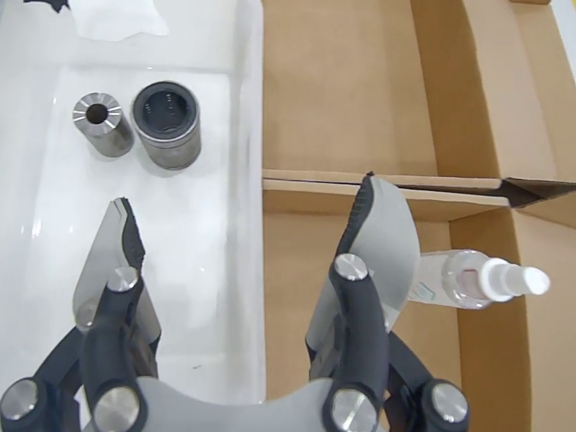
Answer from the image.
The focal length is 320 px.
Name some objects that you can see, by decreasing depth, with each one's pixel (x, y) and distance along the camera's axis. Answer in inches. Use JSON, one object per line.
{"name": "metal cylinder", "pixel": [98, 116], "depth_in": 10.2}
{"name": "metal cylinder", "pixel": [166, 114], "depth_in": 10.2}
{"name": "clear plastic spray bottle", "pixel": [460, 279], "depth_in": 7.8}

